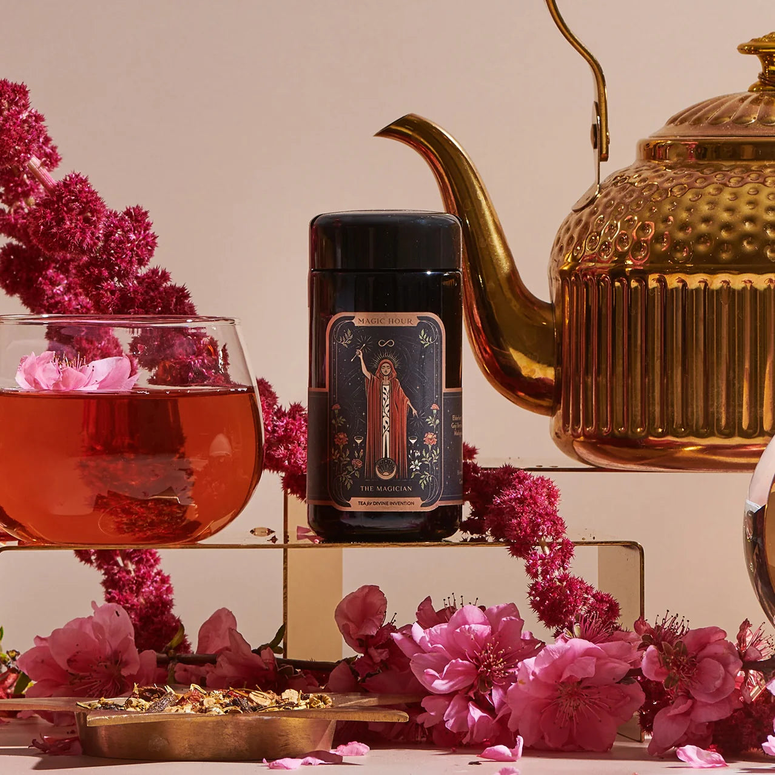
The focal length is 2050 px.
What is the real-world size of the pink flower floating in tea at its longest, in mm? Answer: 48 millimeters
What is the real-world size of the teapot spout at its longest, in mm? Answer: 149 millimeters
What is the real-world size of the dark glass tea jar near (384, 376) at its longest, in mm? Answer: 135 millimeters
